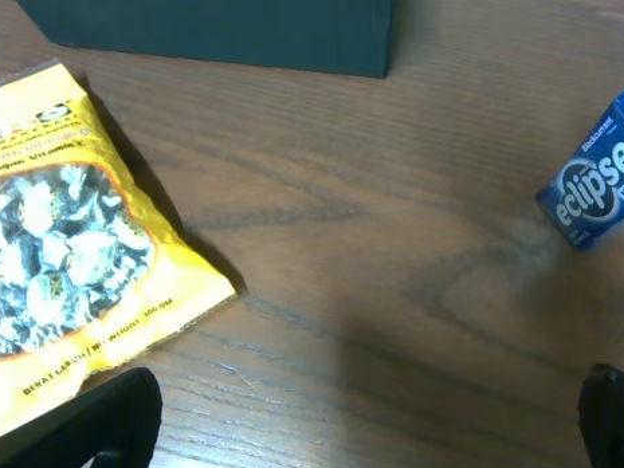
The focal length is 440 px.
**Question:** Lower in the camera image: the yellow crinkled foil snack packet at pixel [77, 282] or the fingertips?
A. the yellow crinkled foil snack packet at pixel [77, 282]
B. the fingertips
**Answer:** B.

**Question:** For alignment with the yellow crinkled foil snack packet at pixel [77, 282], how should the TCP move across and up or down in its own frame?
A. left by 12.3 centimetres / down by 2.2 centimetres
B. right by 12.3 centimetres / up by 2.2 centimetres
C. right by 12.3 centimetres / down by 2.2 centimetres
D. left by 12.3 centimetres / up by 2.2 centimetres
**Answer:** A.

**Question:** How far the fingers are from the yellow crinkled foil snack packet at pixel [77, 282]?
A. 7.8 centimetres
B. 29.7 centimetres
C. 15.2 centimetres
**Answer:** C.

